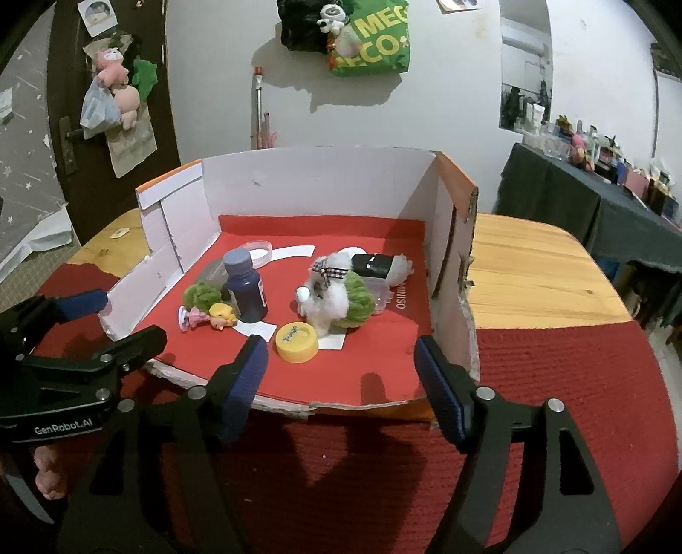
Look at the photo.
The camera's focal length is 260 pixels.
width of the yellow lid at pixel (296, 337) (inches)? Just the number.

1.2

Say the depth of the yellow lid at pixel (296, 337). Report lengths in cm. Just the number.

17.5

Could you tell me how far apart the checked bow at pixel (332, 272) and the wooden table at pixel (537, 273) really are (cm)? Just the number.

25.3

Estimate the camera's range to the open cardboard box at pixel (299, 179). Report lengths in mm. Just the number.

277

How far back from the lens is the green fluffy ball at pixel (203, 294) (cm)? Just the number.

19.7

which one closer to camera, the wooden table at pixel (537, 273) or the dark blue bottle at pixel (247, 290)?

dark blue bottle

